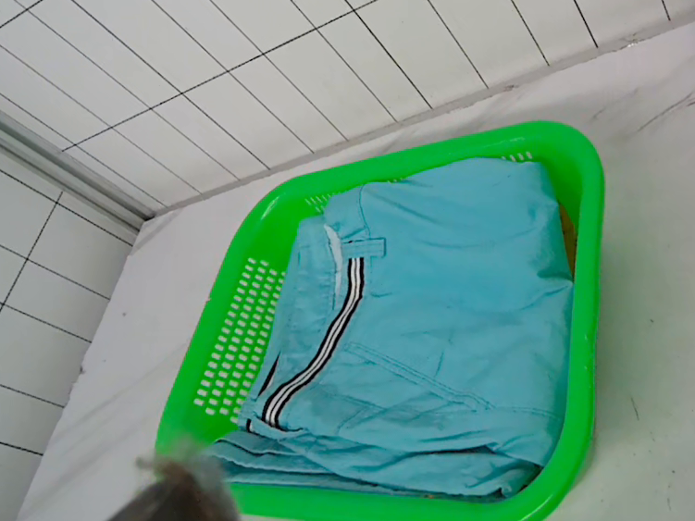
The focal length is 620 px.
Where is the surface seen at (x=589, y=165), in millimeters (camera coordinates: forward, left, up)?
(400, -166, 59)

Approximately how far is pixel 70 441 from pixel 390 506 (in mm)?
567

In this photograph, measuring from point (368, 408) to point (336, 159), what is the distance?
14.59 inches

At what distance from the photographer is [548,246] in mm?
431

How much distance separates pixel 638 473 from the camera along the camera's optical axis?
1.289ft

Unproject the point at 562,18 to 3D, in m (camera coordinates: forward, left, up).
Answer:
(0.574, -0.213, 0.226)

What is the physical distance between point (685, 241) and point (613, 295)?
68 millimetres

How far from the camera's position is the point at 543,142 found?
437 mm

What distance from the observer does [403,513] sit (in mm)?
390

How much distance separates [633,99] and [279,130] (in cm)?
45.0

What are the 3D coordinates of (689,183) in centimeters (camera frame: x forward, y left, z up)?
(44.7, -27.2, 5.4)

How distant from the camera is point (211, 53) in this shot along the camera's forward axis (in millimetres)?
731

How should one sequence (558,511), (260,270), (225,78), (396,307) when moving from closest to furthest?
(558,511)
(396,307)
(260,270)
(225,78)

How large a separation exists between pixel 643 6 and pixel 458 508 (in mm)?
452

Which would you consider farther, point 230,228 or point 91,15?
point 230,228

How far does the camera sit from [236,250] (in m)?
0.619

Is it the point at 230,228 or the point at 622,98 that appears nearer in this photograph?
the point at 622,98

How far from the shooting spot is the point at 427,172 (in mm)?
504

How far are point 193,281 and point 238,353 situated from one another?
0.948ft

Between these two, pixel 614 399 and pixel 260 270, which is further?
pixel 260 270

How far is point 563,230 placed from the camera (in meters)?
0.459

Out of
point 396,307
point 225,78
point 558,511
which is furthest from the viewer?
point 225,78

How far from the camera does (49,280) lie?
0.925m
